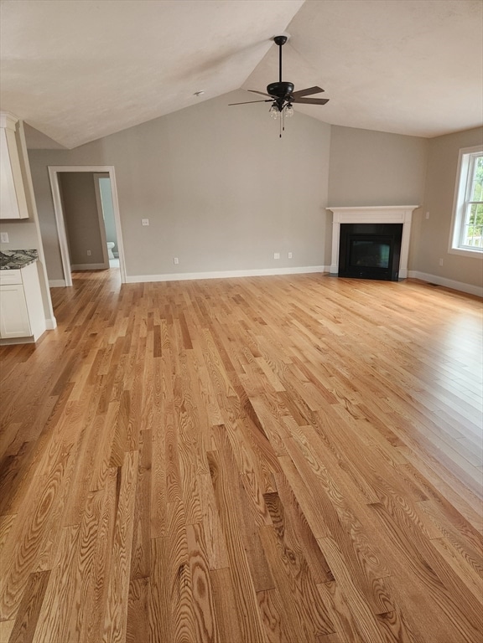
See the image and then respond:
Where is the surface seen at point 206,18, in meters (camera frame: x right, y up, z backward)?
(-0.32, 2.75, -3.52)

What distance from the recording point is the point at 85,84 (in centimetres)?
391

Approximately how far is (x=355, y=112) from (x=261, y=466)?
6.44m

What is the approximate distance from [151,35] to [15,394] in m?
3.31

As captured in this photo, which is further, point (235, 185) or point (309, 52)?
point (235, 185)

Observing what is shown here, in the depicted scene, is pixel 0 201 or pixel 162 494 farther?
pixel 0 201

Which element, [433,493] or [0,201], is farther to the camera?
[0,201]

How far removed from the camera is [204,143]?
739 cm

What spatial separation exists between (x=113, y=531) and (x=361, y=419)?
1.74m

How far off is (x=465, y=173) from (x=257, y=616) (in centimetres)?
699

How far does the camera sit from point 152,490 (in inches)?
81.1

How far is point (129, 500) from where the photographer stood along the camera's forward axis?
6.53 feet

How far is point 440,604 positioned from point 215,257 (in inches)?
278

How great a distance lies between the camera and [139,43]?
3465 mm

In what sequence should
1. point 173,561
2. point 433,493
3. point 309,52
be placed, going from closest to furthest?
point 173,561, point 433,493, point 309,52

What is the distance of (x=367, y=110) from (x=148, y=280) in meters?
4.95

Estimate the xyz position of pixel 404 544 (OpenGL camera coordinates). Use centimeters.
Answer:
(72, -98, -170)

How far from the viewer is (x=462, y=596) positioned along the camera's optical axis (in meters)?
1.47

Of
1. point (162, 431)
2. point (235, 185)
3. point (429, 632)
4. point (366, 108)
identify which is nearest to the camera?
point (429, 632)

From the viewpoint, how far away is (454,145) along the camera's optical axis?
21.0 feet

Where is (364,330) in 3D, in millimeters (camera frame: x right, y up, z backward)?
(1476, -106, -4648)

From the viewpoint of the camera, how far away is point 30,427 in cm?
269

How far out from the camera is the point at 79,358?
3.92 metres
